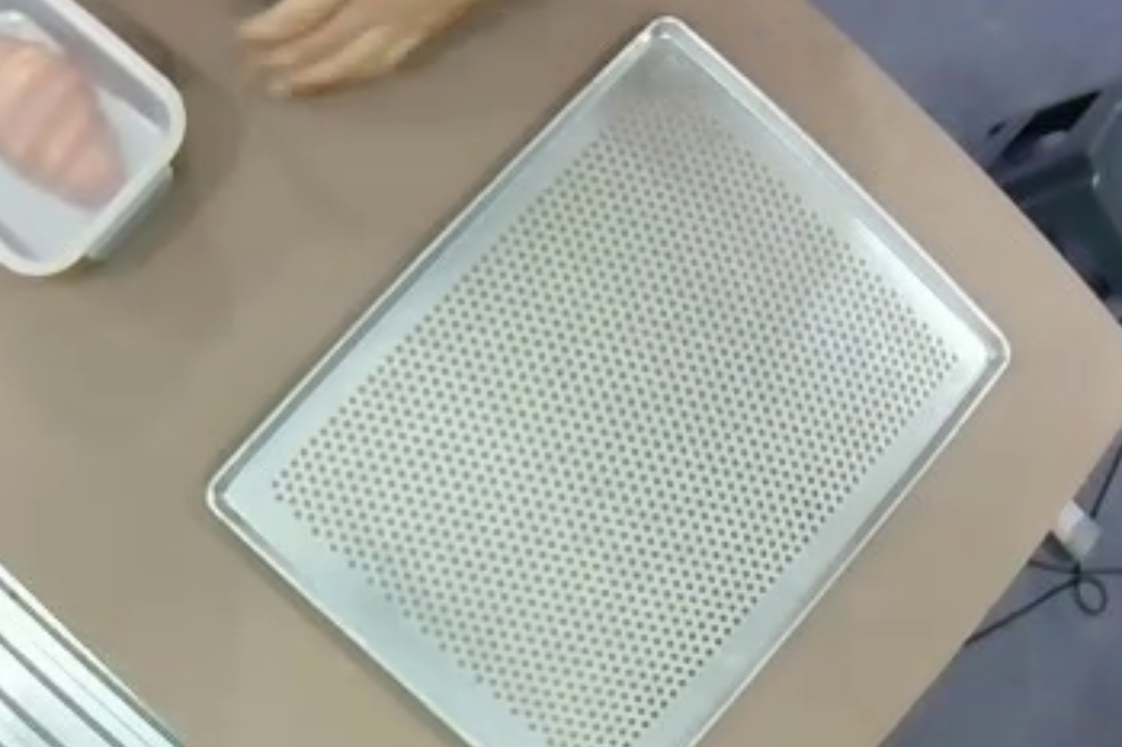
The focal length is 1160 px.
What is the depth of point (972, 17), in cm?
160.1
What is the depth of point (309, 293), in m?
0.654
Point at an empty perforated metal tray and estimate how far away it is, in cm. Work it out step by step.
Position in the image: (613, 411)
Edge pixels: (427, 250), (816, 604)
Span in pixels = sqrt((816 - 427)^2 + (604 - 250)^2) = 526 px
Actual span ≈ 30.9 cm
Depth = focal length * actual span / span in pixels = 1160 * 30.9 / 526 = 68.1 cm
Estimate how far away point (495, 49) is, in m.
0.661
